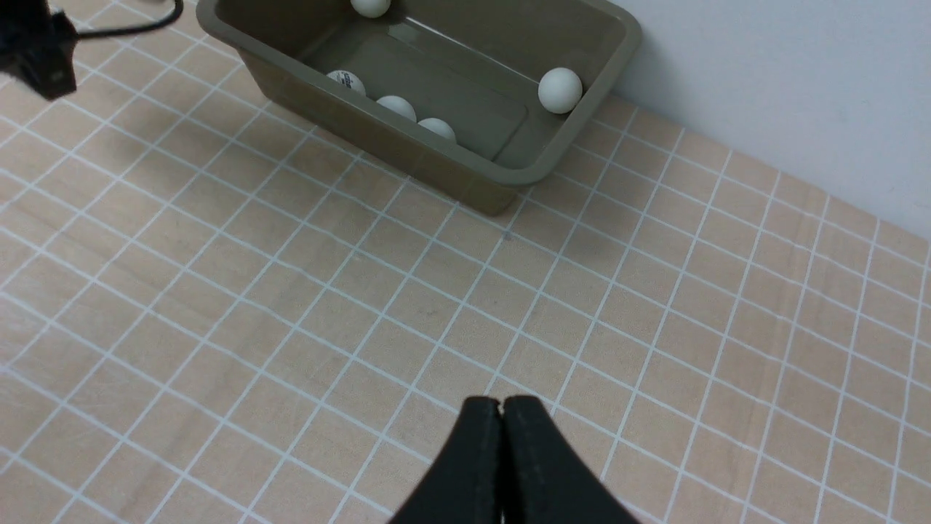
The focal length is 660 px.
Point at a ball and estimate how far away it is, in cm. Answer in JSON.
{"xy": [561, 82], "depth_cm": 58.2}
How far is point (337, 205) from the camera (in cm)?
53.1
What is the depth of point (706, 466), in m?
0.46
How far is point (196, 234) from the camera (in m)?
0.50
